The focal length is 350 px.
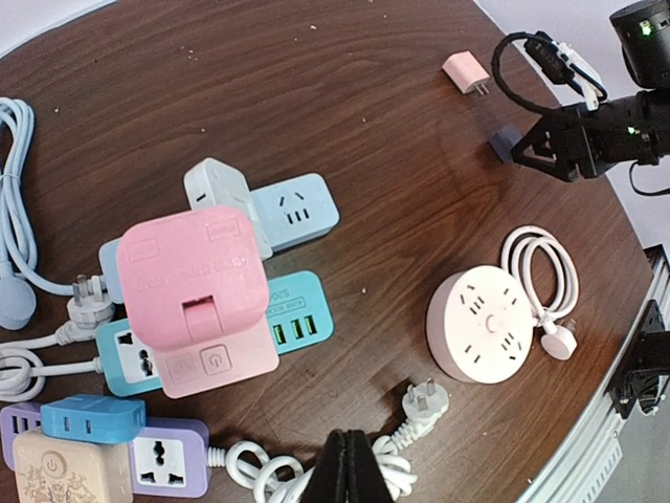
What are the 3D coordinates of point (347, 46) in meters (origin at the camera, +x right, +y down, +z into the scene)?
(0.003, -0.236, 0.339)

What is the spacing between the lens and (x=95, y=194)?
0.762ft

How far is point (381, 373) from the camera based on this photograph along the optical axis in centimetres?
26.9

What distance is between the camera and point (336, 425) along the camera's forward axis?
0.817 ft

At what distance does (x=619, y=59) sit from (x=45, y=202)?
0.70 meters

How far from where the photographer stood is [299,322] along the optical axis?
229mm

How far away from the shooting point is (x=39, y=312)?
0.20 m

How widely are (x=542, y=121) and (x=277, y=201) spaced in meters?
0.24

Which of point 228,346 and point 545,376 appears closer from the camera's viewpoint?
point 228,346

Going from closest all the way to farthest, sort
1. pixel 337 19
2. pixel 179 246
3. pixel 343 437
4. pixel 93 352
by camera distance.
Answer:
1. pixel 343 437
2. pixel 179 246
3. pixel 93 352
4. pixel 337 19

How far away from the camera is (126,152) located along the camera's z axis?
247mm

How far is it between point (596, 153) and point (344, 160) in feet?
0.74

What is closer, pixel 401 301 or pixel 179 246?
pixel 179 246

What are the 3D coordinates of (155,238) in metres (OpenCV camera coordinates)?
(-0.083, -0.010, 0.140)

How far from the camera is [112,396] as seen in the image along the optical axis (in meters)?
0.19

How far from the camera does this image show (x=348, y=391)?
0.26m

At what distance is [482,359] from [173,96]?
0.35m

